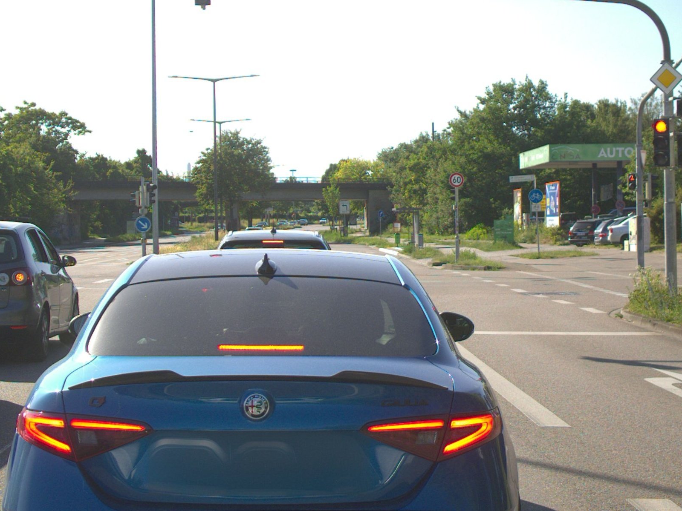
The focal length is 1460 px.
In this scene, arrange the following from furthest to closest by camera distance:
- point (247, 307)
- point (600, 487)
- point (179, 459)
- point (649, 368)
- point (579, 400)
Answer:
point (649, 368), point (579, 400), point (600, 487), point (247, 307), point (179, 459)

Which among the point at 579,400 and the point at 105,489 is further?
the point at 579,400

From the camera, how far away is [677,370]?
16.3 metres

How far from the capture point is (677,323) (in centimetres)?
2194

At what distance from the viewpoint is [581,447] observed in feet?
33.7

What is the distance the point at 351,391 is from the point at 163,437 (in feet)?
1.99

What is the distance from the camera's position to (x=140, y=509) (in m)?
4.60

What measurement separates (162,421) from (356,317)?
817mm

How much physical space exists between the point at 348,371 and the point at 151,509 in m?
0.80

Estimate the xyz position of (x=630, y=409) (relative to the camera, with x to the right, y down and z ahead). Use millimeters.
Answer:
(2480, 1317, 12553)

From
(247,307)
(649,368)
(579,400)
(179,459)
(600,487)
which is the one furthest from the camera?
(649,368)

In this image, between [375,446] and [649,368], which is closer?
[375,446]

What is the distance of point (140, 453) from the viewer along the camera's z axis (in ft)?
14.9

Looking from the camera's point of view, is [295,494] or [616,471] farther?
[616,471]

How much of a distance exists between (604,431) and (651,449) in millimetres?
901

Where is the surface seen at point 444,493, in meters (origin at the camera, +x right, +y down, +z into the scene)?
(0.33, 0.75, 4.63)

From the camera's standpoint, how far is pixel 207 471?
15.2 feet

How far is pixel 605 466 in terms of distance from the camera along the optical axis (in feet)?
31.1

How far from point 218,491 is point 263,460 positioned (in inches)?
6.9

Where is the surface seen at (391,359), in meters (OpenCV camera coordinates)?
(0.16, 0.33, 4.73)

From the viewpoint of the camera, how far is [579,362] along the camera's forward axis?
16.9 meters

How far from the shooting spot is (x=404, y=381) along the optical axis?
4800 mm

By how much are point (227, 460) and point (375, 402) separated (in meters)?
0.49
